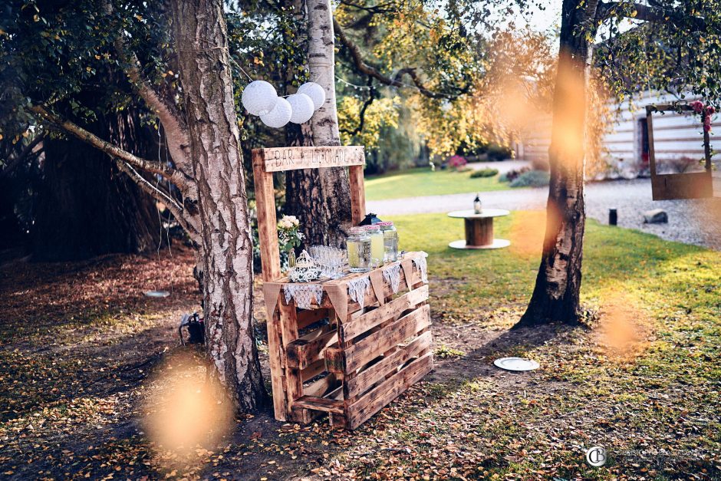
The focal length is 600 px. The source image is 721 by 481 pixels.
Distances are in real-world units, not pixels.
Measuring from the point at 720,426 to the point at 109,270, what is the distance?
9831 mm

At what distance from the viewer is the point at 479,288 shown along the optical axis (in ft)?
29.5

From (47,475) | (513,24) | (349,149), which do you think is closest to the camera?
(47,475)

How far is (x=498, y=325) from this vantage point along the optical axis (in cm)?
711

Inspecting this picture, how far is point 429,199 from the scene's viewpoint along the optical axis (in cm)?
2108

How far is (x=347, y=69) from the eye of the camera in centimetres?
1127

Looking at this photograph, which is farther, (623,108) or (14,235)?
(623,108)

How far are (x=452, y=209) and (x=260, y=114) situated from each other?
518 inches

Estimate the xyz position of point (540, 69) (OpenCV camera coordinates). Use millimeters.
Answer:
(2651, -2521, 8781)

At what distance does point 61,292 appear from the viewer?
388 inches

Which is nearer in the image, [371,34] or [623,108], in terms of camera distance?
[371,34]

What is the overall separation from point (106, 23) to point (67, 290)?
19.1 ft

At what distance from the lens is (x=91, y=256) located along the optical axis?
1171 centimetres

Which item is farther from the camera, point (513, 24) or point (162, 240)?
point (162, 240)

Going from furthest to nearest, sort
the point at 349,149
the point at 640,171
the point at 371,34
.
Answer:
the point at 640,171, the point at 371,34, the point at 349,149

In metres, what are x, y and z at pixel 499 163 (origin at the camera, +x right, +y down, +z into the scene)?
(7.25, -4.04, 31.03)

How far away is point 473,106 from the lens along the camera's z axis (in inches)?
399

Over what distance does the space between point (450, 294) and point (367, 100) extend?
4.68m

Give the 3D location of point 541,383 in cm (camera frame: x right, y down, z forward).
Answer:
(160, 126, 527)

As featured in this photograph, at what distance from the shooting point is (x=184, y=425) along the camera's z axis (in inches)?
184

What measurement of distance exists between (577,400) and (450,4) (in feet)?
16.7

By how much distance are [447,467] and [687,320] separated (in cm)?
423

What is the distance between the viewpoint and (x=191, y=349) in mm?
6664
